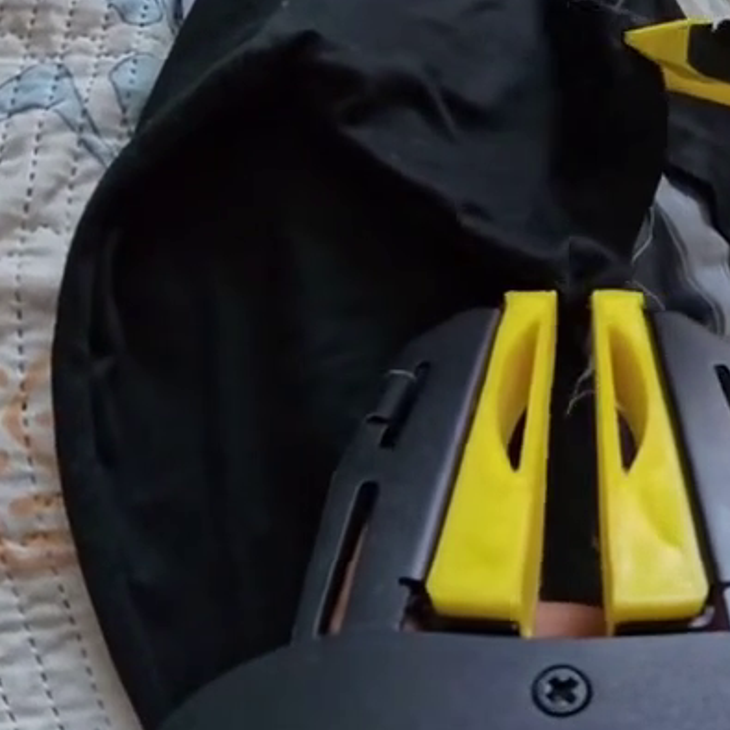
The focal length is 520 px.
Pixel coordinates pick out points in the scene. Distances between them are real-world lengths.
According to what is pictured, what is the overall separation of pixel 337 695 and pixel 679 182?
1.243ft

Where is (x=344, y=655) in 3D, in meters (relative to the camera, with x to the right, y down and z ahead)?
(-0.005, 0.034, 0.059)

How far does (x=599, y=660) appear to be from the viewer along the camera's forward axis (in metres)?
0.049

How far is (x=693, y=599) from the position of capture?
0.183 ft

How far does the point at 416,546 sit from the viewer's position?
74 millimetres

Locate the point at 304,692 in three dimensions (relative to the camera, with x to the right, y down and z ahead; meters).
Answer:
(-0.010, 0.038, 0.058)

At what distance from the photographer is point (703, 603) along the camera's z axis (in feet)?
0.182

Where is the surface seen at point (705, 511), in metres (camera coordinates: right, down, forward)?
(0.047, 0.023, 0.063)

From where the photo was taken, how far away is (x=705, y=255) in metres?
0.297

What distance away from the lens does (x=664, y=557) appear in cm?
6.1

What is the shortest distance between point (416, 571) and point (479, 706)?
2.3 centimetres

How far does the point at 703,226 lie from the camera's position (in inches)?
12.02

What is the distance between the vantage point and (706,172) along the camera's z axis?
0.320 meters

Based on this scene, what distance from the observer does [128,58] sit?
189mm
